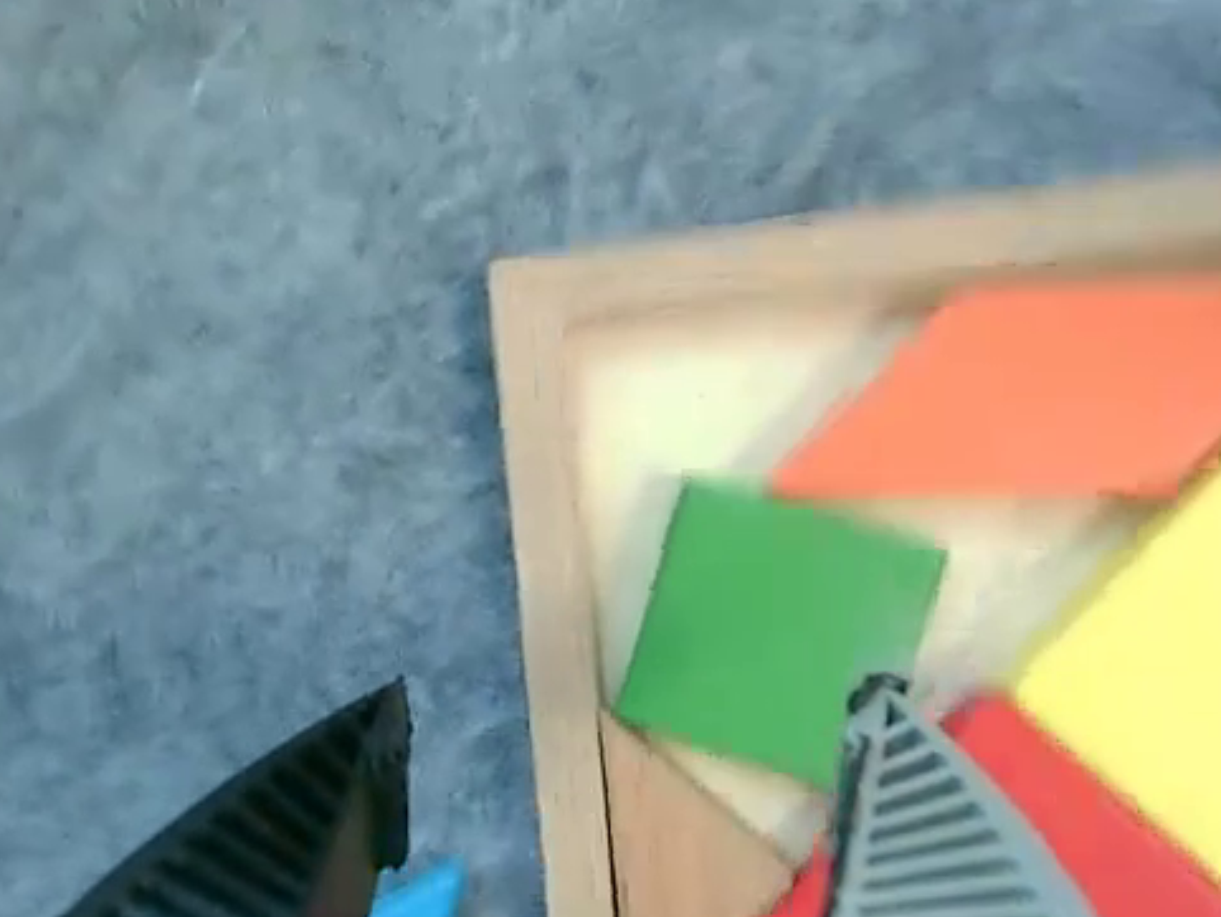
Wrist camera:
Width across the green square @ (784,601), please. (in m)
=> 0.033
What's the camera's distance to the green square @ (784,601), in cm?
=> 15.4
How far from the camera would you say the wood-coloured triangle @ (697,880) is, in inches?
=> 6.3
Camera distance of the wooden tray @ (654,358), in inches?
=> 6.4
